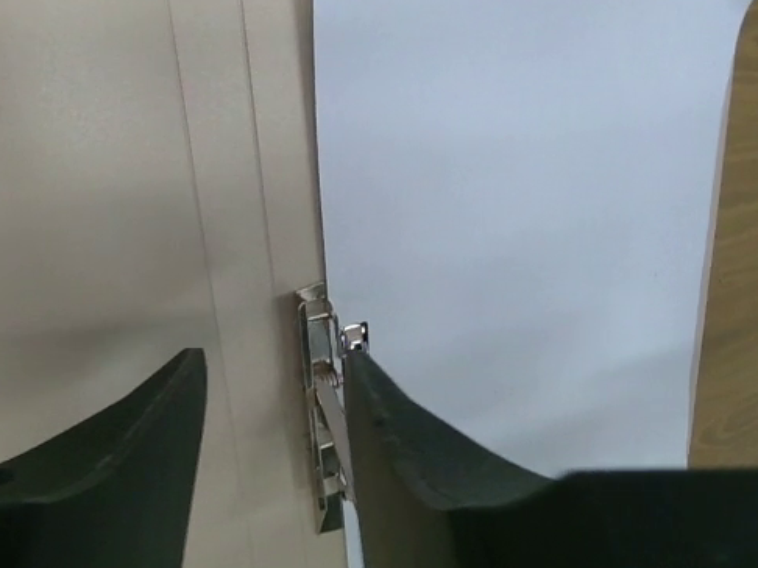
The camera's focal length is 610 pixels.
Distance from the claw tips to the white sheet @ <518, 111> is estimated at 141 mm.
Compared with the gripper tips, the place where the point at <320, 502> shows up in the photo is lower.
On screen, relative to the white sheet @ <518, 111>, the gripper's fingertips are lower.
